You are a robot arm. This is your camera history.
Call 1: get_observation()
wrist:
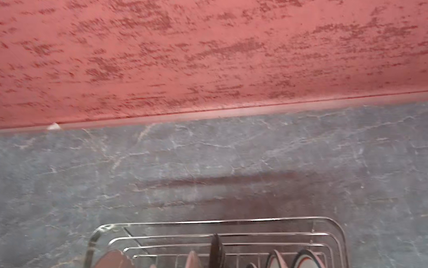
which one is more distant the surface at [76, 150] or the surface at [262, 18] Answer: Probably the surface at [76, 150].
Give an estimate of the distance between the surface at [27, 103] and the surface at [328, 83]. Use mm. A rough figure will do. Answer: Somewhere around 604 mm.
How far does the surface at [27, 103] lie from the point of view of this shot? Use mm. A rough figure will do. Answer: 614 mm.
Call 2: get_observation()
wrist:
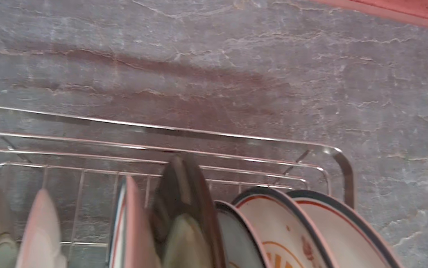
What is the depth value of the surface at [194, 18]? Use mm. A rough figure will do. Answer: Somewhere near 355 mm.
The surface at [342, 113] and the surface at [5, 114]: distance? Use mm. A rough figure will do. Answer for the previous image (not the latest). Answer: ~714 mm
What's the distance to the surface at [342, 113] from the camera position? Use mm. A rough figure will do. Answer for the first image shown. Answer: The depth is 478 mm.
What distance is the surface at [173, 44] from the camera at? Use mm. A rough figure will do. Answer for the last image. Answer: 341 mm.
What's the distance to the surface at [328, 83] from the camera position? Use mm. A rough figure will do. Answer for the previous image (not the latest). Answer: About 487 mm.
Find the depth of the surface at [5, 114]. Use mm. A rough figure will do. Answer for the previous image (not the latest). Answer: Its depth is about 656 mm.
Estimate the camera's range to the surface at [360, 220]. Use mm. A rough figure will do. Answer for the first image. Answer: Close to 377 mm.
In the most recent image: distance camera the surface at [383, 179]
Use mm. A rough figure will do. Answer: It's roughly 328 mm from the lens.
